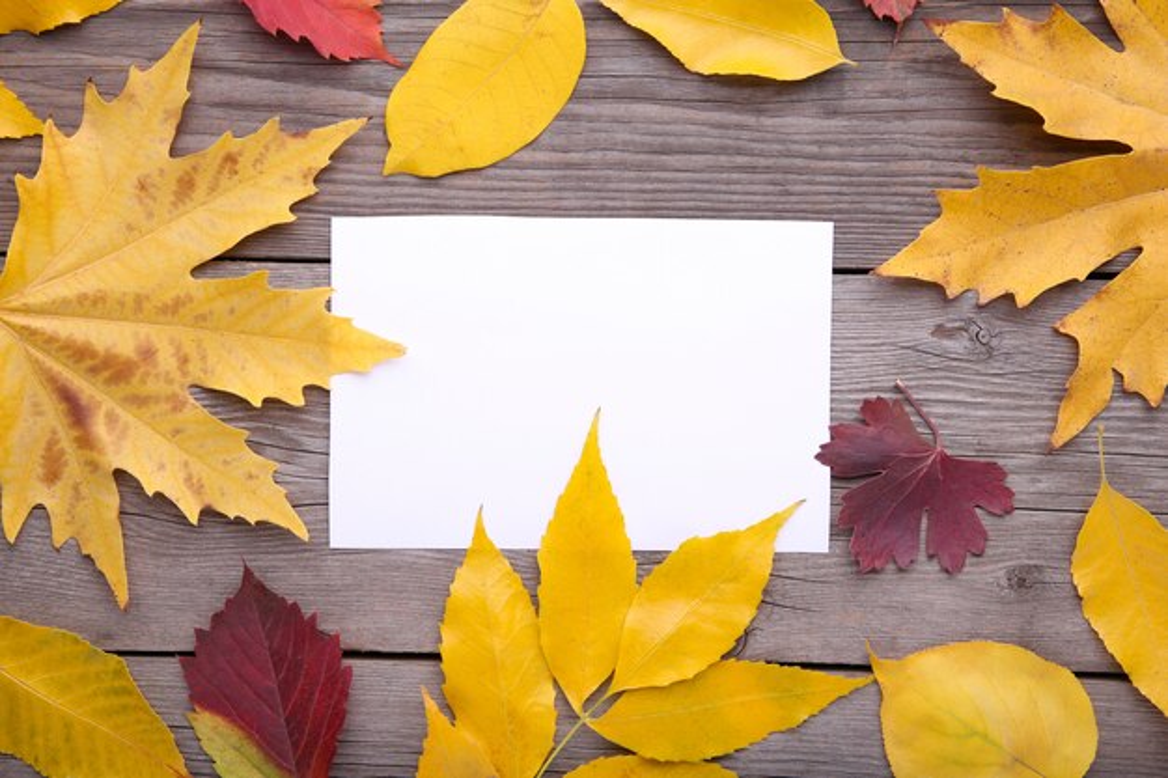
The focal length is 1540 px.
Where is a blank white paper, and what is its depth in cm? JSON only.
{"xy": [575, 355], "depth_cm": 64.9}
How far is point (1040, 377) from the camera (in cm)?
64.7
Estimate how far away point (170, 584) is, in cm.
64.9
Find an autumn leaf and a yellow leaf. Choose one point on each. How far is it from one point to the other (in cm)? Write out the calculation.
Autumn leaf: at (911, 489), depth ≈ 64.0 cm
Yellow leaf: at (584, 577), depth ≈ 63.0 cm
Offset in the image plane ≈ 14.0 cm
Depth offset = 64.0 - 63.0 = 1.0 cm
Total distance = sqrt(offset in the image plane^2 + depth offset^2) = sqrt(14.0^2 + 1.0^2) = 14.0 cm
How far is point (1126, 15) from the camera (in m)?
0.622
